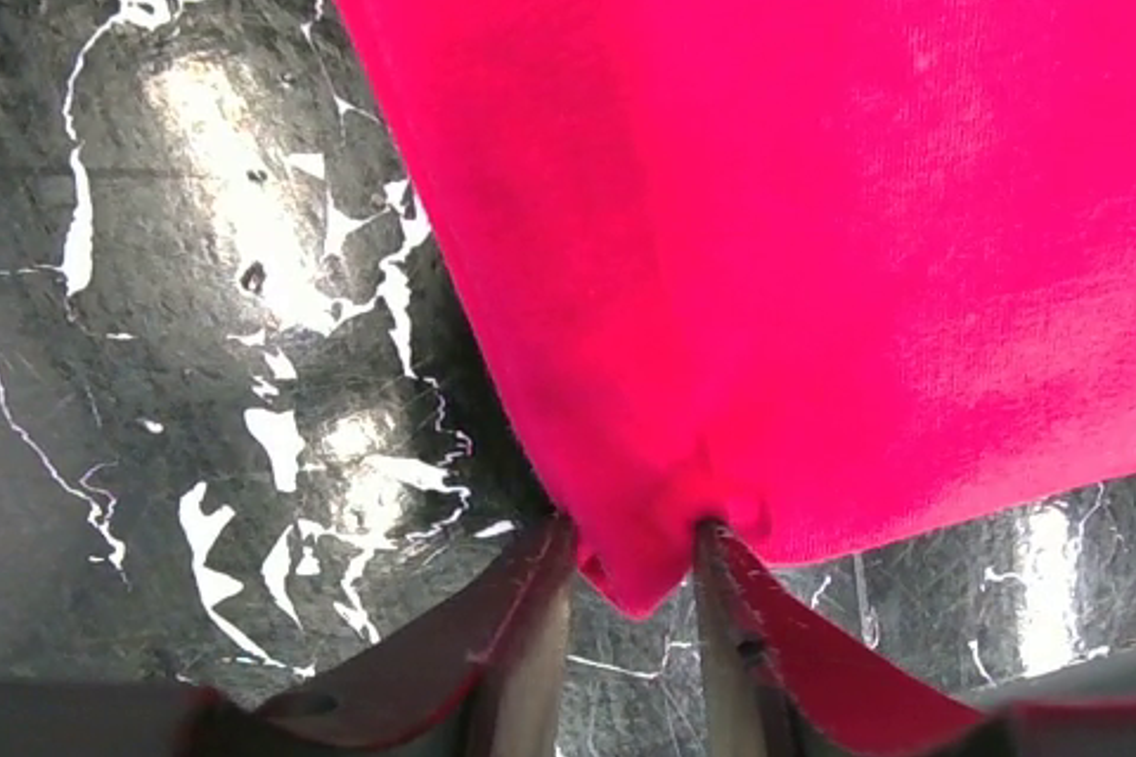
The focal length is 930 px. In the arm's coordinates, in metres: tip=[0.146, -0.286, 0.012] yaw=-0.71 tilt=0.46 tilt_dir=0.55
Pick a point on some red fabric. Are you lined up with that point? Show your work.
Red fabric: pixel (883, 197)
Where the gripper would land: (626, 549)
Offset right in the image ~ 0.033 m
Offset up in the image ~ 0.056 m
Image right, in the arm's axes = (cos(yaw), sin(yaw)) = (cos(-0.71), sin(-0.71)) = (0.758, -0.652)
Image up, in the arm's axes = (-sin(yaw), cos(yaw)) = (0.652, 0.758)
Move = offset right * image right + offset up * image up = 0.033 * (0.758, -0.652) + 0.056 * (0.652, 0.758) = (0.062, 0.021) m
Goal = tip + move = (0.146, -0.286) + (0.062, 0.021) = (0.208, -0.265) m
Distance to move = sqrt(0.062**2 + 0.021**2) = 0.065 m
Lined up (within 0.02 m)? 0.065 >= 0.02, so no
